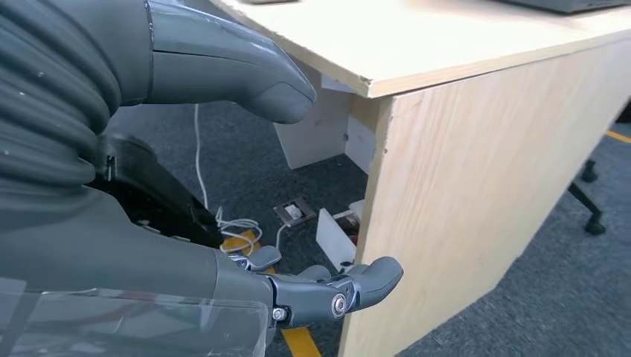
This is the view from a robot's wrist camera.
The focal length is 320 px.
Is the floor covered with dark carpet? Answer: Yes, it is.
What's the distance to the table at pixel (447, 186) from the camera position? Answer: 42.0 centimeters
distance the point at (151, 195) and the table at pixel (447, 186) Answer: 40.8 centimeters
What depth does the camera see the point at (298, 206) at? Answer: 121.3 centimeters
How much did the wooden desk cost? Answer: The photo doesn't show what the desk cost, so I can't tell.
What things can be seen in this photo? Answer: A grey robot hand, a light wooden desk, white cables, yellow floor tape, white panels and dark carpet.
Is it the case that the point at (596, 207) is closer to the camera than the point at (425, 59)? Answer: no
